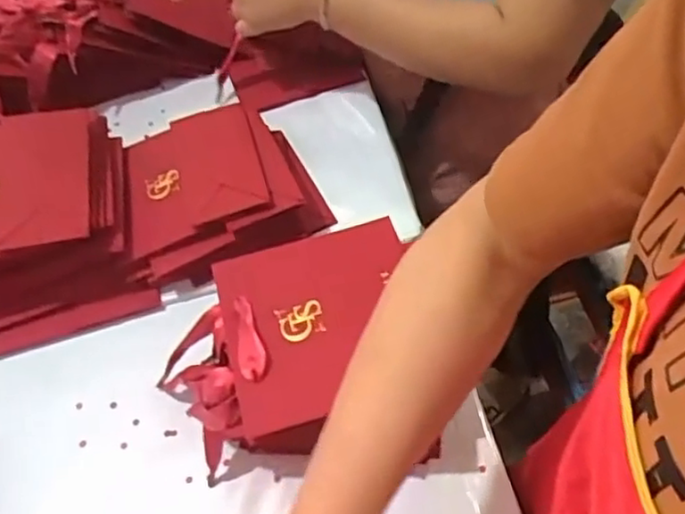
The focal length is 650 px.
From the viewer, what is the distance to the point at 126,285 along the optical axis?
0.584 meters

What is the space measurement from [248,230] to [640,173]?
38.6cm

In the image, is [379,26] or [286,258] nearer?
[286,258]

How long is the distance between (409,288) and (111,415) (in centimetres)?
31.9

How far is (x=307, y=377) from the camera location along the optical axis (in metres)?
0.446

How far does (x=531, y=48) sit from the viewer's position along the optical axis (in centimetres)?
53.9

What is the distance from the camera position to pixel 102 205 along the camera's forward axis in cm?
57.5

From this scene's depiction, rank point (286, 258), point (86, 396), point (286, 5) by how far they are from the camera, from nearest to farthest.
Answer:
point (286, 258) → point (86, 396) → point (286, 5)

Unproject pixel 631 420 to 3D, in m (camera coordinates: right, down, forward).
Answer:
(0.095, 0.053, 0.208)

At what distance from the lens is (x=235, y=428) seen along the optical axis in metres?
0.452

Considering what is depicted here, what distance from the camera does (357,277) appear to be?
48.2 cm

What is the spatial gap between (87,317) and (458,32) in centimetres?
40.3

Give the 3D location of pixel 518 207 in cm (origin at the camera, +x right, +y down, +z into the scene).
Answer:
(8.5, -2.4, 30.3)

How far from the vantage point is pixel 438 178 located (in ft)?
2.523

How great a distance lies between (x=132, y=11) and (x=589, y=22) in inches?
18.23

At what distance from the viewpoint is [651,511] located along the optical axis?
19.7 centimetres

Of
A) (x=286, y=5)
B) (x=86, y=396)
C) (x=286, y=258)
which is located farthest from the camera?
(x=286, y=5)

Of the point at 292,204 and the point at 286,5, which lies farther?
the point at 286,5

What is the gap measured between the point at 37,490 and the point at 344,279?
0.892 feet

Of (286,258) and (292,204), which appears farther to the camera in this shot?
(292,204)

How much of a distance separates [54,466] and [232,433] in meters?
0.159

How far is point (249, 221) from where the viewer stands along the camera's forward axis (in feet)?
1.860

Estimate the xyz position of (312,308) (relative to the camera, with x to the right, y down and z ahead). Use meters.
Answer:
(-0.019, 0.035, 0.471)
